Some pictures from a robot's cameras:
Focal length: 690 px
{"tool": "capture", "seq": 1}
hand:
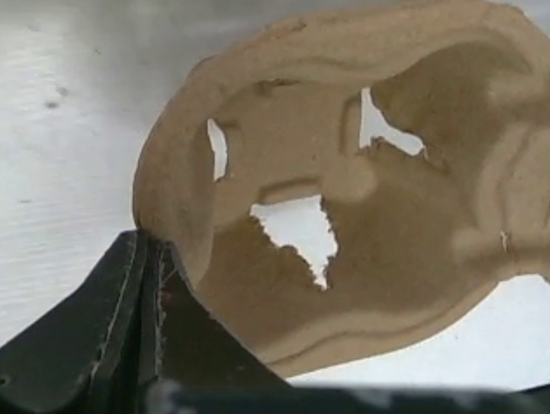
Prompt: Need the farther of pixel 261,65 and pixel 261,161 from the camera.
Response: Pixel 261,161.

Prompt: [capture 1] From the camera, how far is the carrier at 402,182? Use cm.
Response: 20.5 centimetres.

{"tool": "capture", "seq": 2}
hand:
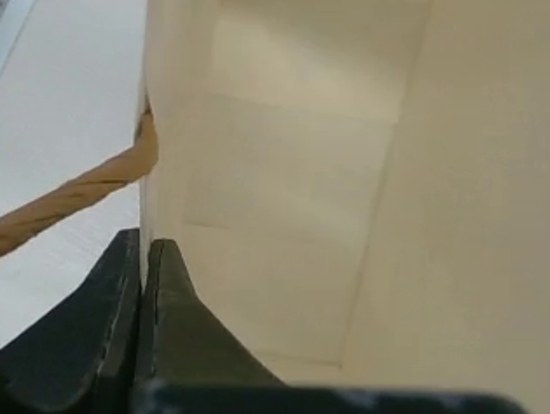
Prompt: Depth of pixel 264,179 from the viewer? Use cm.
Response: 38.0 centimetres.

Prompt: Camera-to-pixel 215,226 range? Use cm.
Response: 38.3 centimetres.

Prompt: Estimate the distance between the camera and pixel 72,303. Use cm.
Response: 9.9 centimetres.

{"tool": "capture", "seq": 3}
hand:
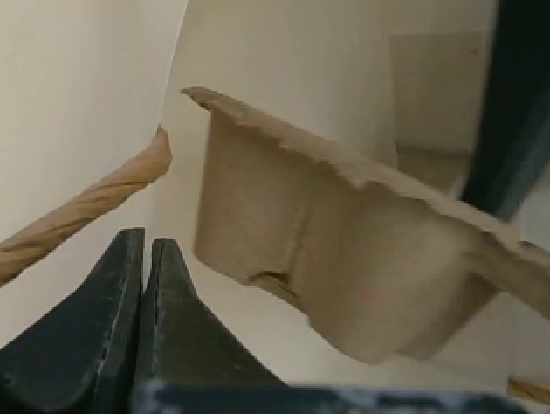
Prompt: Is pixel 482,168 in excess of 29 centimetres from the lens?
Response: No.

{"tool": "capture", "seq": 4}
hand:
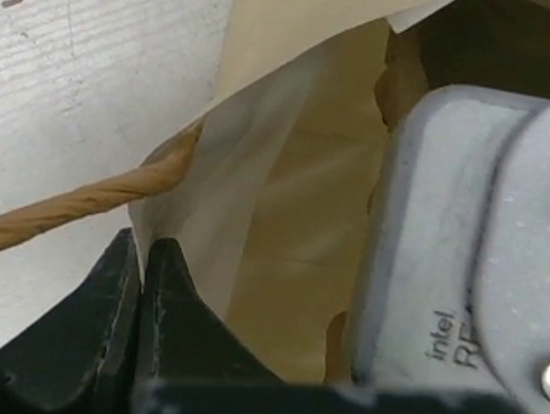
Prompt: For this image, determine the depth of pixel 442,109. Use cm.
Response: 8.3 centimetres.

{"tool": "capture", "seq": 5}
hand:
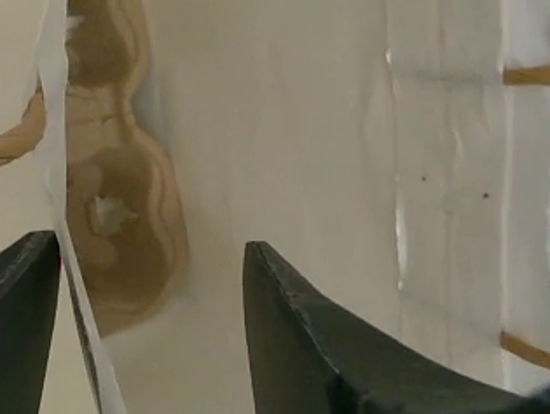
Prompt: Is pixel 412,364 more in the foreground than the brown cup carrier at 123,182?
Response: Yes.

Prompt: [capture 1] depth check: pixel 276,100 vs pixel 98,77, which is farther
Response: Pixel 98,77.

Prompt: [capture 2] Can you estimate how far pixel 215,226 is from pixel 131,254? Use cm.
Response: 25.7 centimetres.

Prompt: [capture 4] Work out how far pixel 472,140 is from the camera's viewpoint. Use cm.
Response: 8.2 centimetres.

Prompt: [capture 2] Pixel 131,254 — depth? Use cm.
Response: 12.6 centimetres.

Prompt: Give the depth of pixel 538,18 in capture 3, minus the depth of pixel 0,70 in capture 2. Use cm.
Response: -22.4 centimetres.

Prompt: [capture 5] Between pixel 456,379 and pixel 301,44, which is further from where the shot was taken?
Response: Pixel 301,44.

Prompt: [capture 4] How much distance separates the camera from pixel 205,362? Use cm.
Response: 8.1 centimetres.

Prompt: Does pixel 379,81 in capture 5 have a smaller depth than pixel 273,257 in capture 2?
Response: Yes.

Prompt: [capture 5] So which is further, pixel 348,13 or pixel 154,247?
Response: Pixel 154,247.

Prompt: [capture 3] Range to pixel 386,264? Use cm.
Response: 16.2 centimetres.

